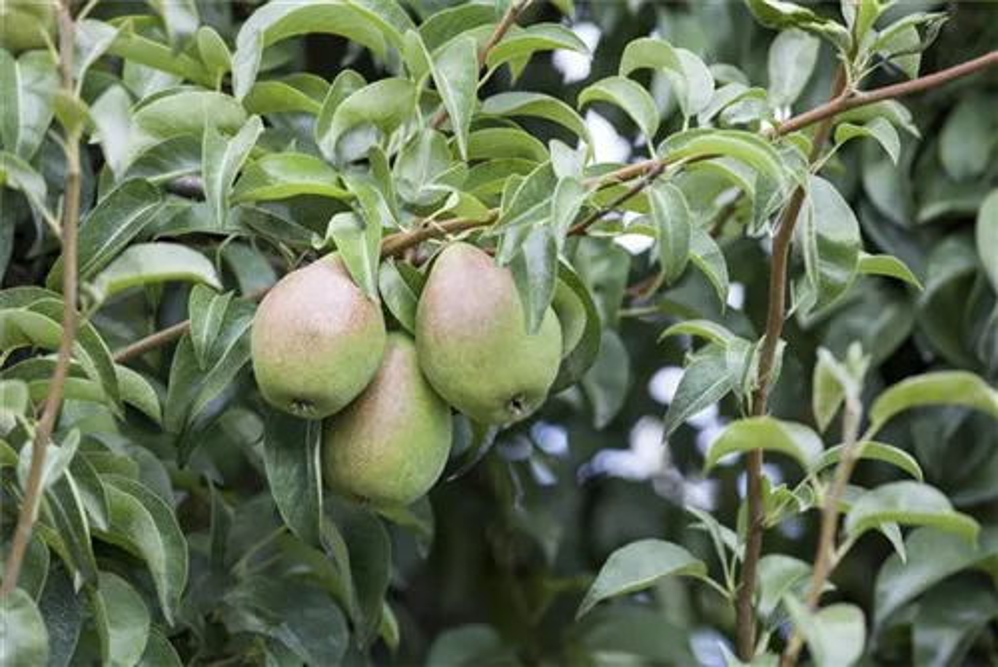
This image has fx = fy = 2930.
Prompt: For a 0.09 m opening, is the pear cluster narrow enough? (yes/no)
Response: no

Prompt: Does the green pear near <484, 340> fit in 0.087 m of space side to side? (yes/no)
Response: yes

